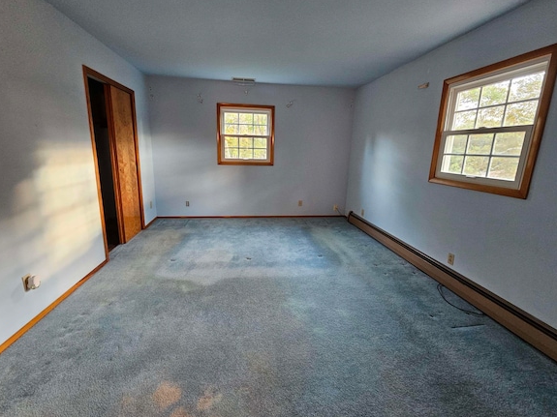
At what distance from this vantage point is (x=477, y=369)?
1624 mm

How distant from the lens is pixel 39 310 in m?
2.06

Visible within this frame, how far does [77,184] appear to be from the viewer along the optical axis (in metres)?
2.57

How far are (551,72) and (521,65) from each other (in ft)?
0.97

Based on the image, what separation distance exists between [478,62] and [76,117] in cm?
381

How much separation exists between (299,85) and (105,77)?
3018mm

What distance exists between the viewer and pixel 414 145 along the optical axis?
327cm

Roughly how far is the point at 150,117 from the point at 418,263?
15.5 ft

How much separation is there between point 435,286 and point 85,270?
360cm

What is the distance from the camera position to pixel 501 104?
2.25 metres

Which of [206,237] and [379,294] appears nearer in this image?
[379,294]

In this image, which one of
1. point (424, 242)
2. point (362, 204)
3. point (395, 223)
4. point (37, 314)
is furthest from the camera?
point (362, 204)

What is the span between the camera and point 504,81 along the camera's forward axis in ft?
7.33

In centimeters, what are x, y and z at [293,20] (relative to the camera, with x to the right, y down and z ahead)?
(13, -169, 237)

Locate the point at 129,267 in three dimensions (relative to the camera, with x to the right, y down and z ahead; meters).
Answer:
(-1.69, 0.67, 2.96)

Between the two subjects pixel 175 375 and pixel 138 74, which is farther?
pixel 138 74

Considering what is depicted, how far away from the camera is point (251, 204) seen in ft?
16.8

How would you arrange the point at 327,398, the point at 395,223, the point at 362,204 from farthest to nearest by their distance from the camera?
the point at 362,204, the point at 395,223, the point at 327,398

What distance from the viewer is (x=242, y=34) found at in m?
2.69

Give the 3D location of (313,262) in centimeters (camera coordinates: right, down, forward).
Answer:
(43, 67, 317)

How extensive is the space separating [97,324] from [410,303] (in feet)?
8.58

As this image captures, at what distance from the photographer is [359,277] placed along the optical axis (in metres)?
2.82

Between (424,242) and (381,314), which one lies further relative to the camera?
(424,242)
